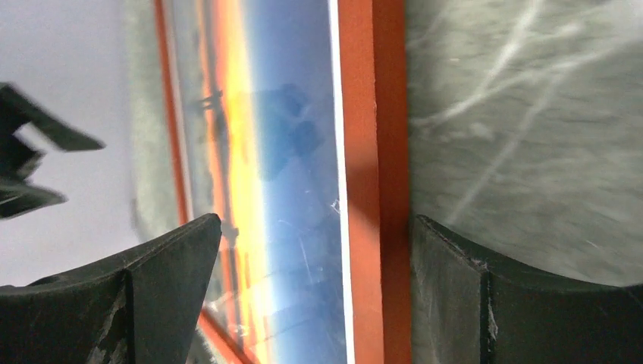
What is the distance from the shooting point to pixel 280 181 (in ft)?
0.755

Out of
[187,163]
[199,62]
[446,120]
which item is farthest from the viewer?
[187,163]

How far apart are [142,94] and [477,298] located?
574mm

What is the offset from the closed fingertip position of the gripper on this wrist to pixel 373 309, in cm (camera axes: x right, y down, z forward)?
(2.7, 4.0, 0.0)

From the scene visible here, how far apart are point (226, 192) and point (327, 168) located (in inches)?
5.89

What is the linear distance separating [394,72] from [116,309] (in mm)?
126

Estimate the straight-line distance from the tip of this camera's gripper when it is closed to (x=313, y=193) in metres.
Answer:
0.055

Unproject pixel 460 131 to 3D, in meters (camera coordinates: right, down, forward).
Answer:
(0.053, -0.019, 0.130)

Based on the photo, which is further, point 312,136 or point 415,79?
point 312,136

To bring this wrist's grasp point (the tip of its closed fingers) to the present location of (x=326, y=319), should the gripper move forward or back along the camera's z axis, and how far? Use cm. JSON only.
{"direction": "forward", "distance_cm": 5.9}

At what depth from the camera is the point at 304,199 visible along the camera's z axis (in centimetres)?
21.1

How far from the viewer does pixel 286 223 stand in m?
0.231

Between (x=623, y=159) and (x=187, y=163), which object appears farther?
(x=187, y=163)

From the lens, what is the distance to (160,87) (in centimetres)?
43.5

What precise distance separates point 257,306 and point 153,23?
375 mm

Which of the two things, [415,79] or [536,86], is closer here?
[536,86]

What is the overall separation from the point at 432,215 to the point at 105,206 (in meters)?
0.804

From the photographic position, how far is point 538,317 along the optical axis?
0.059 metres

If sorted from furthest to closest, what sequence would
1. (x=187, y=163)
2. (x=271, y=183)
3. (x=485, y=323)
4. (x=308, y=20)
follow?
(x=187, y=163) > (x=271, y=183) > (x=308, y=20) > (x=485, y=323)

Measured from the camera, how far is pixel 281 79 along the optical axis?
0.213 metres

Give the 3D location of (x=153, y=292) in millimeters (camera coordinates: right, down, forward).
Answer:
(-49, 32, 93)

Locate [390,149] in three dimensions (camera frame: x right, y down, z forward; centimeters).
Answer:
(2.7, -1.3, 14.1)

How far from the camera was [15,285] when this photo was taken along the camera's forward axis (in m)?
0.675

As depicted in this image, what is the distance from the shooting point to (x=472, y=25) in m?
0.121

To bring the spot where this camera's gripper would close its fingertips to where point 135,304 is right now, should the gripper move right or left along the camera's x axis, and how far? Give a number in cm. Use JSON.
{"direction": "left", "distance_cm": 4.4}

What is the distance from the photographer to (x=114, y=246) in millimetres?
785

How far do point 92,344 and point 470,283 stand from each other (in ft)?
0.296
